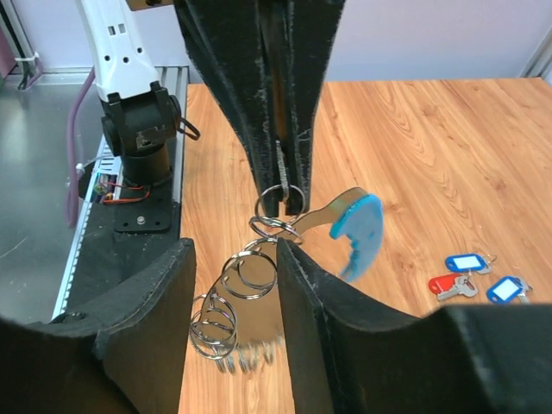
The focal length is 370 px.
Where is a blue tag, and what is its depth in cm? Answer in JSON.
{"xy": [460, 263], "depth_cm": 44.3}
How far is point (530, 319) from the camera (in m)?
0.033
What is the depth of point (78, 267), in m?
0.431
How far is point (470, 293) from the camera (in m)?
0.419
